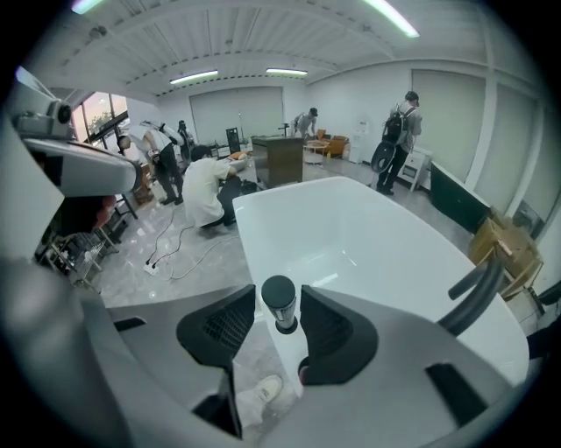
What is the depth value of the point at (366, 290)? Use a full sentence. The camera is separated from the point at (366, 290) by 66 cm.
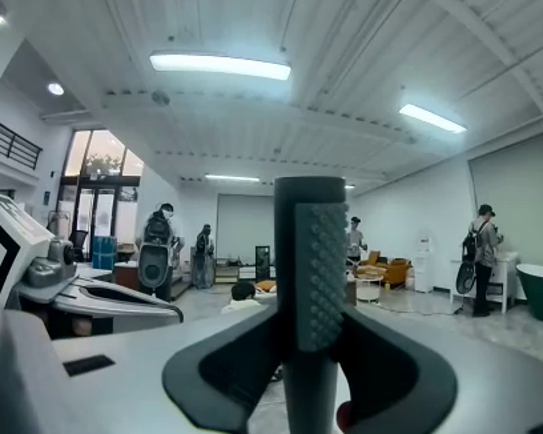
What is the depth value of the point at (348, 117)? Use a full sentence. The camera is separated from the point at (348, 117) by 251 cm.
